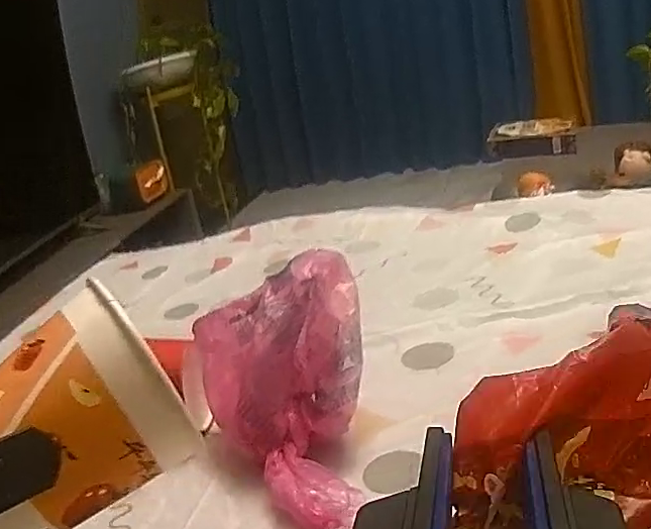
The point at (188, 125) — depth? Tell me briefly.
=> Close to 2.39 m.
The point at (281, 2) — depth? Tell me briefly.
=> Close to 3.23 m.
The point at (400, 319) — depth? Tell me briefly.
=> Close to 0.42 m.
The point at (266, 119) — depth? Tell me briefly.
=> Close to 3.49 m.
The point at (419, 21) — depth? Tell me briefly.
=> Close to 3.06 m.
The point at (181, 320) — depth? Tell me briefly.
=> Close to 0.51 m.
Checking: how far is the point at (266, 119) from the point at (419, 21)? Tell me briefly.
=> Around 1.01 m, point to point.
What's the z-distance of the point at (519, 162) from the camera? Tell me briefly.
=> 1.65 m, roughly.
